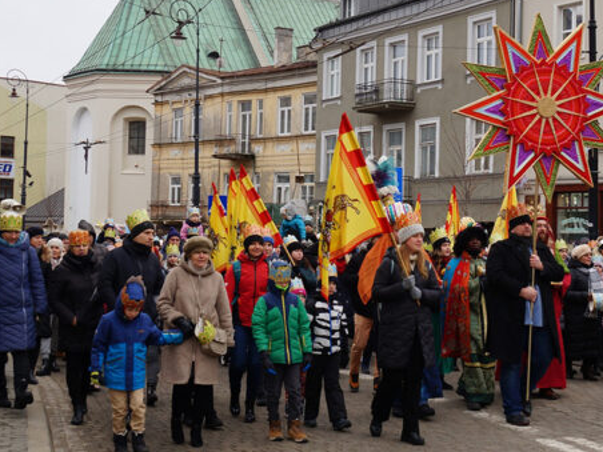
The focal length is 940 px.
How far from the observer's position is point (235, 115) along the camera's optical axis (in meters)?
49.5

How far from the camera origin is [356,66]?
40.4 meters

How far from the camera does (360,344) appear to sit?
11.5m

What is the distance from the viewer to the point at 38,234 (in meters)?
11.7

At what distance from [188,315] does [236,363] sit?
1.39 meters

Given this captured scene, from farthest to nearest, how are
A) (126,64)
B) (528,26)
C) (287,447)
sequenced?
(126,64) > (528,26) > (287,447)

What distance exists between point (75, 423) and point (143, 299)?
1955 millimetres

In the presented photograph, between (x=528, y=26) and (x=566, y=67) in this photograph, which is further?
(x=528, y=26)

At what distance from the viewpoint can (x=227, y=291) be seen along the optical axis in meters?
9.39

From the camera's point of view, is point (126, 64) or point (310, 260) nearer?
point (310, 260)

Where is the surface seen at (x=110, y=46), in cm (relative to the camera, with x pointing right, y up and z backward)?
(-1205, 1138, -6003)

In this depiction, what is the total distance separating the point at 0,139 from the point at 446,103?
42.0 m

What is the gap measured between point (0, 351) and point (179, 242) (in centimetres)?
547

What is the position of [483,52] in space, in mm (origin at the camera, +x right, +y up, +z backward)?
(6598, 6293, -33508)

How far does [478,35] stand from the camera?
34.0 meters

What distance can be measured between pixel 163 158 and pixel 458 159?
2469 centimetres

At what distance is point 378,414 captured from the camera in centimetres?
860

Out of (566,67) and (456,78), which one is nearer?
(566,67)

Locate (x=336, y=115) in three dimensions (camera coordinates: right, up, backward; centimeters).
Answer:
(158, 493, -4160)

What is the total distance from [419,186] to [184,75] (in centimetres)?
2109

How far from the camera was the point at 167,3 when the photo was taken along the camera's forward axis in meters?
61.5

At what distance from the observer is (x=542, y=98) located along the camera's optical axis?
10.5 m

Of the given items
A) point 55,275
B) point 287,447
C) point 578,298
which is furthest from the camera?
point 578,298
